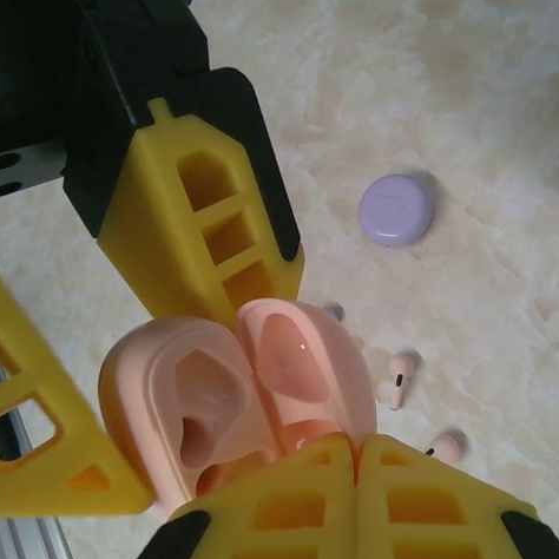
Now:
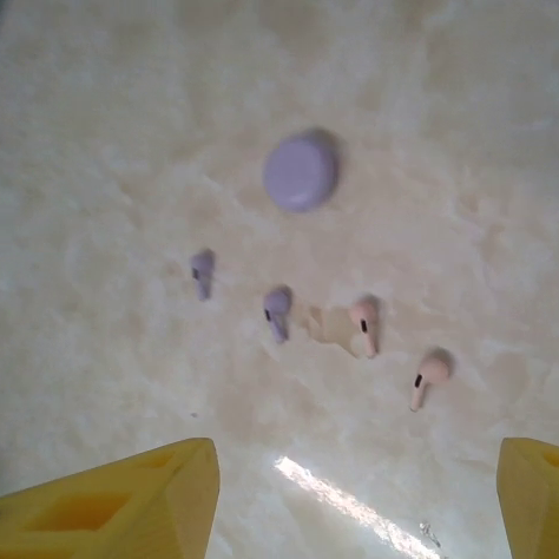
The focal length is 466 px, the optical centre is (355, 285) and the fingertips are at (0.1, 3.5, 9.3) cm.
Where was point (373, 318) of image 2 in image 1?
[410, 374]
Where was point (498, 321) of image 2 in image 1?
[524, 431]
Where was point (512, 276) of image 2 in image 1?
[556, 395]
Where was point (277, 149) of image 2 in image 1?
[385, 177]
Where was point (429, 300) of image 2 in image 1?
[469, 381]
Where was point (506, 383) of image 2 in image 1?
[508, 491]
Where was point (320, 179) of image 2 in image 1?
[413, 225]
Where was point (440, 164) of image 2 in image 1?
[530, 261]
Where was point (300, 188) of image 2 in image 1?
[391, 224]
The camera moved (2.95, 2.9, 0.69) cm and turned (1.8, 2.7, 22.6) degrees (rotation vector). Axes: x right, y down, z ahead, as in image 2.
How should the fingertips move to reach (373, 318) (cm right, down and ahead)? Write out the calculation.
Same point in image 1: (410, 374)
Lens distortion: small
Without the rotation = (410, 374) rotated by (-1.8, -2.7, -22.6) degrees = (421, 365)
Disparity in x = 421 - 373 = 48 px
Pixels from centre = 421 - 355 = 66 px
Depth = (focal length * move right - pixels from centre * move ahead) / disparity = (466 * 2.95 - 66 * 0.69) / 48 = (1374.7 - 45.54) / 48 = 1329.16 / 48 = 27.7 cm
Right of the camera = (x - centre x) * depth / focal length = (373 - 355) * 27.7 / 466 = 1.1 cm
Down from the camera = (y - centre y) * depth / focal length = (318 - 285) * 27.7 / 466 = 2.0 cm
Offset = (right, down, depth) - fingertips = (1.1, 2.0, 27.7) - (0.1, 3.5, 9.3) = (1.0, -1.5, 18.4) cm
Would the fingertips close on that exact spot? no
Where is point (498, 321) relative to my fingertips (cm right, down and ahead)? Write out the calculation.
Same point in image 1: (524, 431)
Lens distortion: small
Without the rotation = (524, 431) rotated by (-1.8, -2.7, -22.6) degrees = (546, 373)
Disparity in y = 373 - 321 = 52 px
Pixels from centre = 373 - 285 = 88 px
Depth = (focal length * move down - pixels from centre * move ahead) / disparity = (466 * 2.9 - 88 * 0.69) / 52 = (1351.4 - 60.72) / 52 = 1290.68 / 52 = 24.8 cm
Right of the camera = (x - centre x) * depth / focal length = (498 - 355) * 24.8 / 466 = 7.6 cm
Down from the camera = (y - centre y) * depth / focal length = (321 - 285) * 24.8 / 466 = 1.9 cm
Offset = (right, down, depth) - fingertips = (7.6, 1.9, 24.8) - (0.1, 3.5, 9.3) = (7.5, -1.6, 15.5) cm
Would the fingertips close on that exact spot? no
